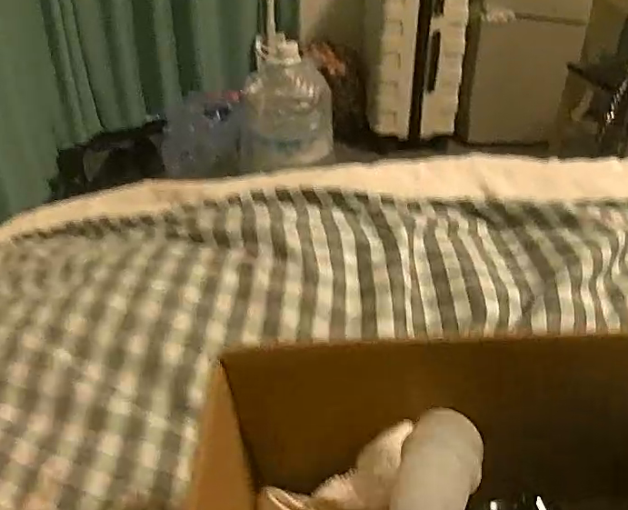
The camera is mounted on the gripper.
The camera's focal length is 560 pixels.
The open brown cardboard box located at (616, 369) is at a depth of 180 millimeters.
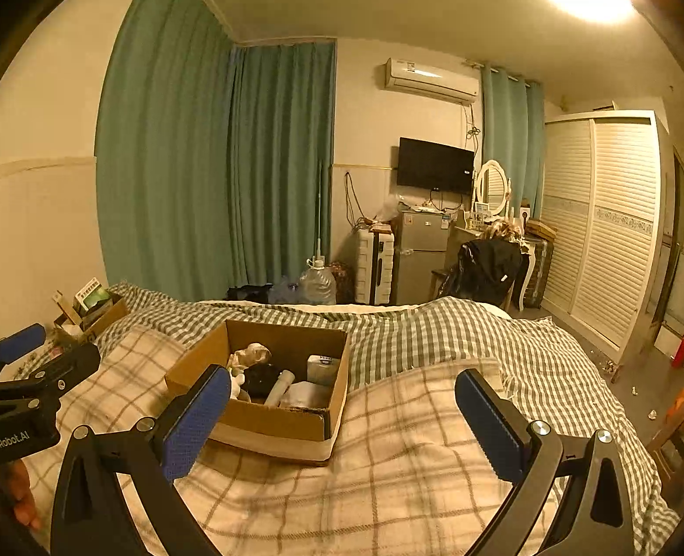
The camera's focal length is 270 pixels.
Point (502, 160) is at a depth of 2141 millimeters.
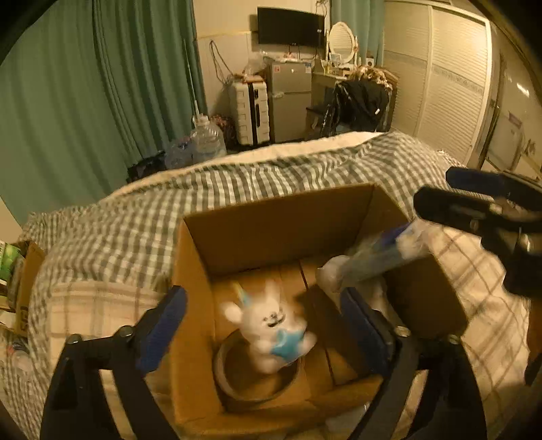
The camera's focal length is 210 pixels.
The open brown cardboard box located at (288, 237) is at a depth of 237 millimeters.
